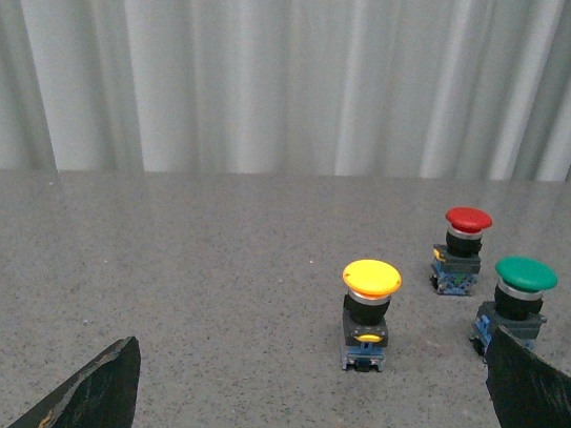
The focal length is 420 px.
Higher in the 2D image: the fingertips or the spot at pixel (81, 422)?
The fingertips.
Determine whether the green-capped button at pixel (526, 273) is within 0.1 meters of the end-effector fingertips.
No.
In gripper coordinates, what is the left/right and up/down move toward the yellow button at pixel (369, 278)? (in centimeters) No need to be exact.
Right 6 centimeters, down 8 centimeters.
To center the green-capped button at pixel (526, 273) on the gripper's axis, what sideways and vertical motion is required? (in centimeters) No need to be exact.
Right 17 centimeters, down 8 centimeters.
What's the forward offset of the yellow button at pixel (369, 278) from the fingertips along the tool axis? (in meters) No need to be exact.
0.15 meters.
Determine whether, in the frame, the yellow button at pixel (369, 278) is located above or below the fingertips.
Above.
